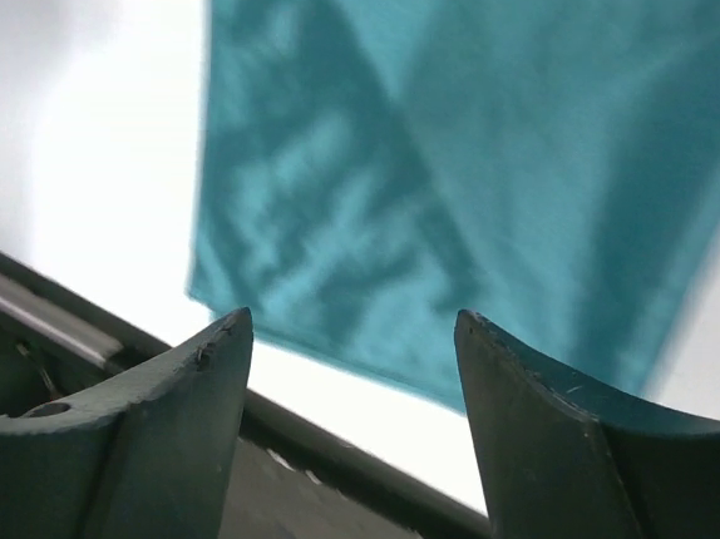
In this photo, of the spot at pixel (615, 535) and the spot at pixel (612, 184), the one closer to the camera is the spot at pixel (615, 535).
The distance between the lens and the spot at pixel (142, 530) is 8 centimeters.
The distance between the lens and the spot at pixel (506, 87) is 20 centimeters.
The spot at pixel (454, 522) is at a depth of 30 centimeters.
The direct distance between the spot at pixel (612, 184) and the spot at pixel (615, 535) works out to 17 centimeters.
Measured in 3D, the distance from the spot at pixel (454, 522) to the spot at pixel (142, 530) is 27 centimeters.
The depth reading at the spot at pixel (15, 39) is 29 centimeters.
